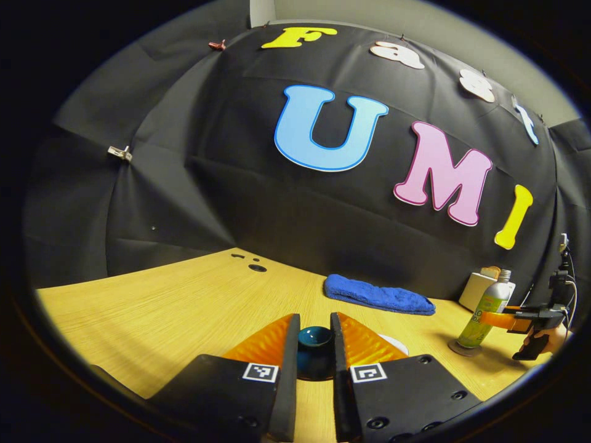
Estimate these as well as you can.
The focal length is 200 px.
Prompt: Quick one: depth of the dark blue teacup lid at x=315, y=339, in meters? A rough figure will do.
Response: 0.11 m

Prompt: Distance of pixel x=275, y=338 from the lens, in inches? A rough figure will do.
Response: 4 in

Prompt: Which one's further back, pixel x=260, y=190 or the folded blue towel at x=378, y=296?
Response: pixel x=260, y=190

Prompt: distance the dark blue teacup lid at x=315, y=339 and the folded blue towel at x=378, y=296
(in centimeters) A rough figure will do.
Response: 49 cm

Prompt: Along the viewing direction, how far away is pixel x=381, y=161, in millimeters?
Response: 591 mm

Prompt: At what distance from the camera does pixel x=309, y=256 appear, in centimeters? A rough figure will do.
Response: 69 cm

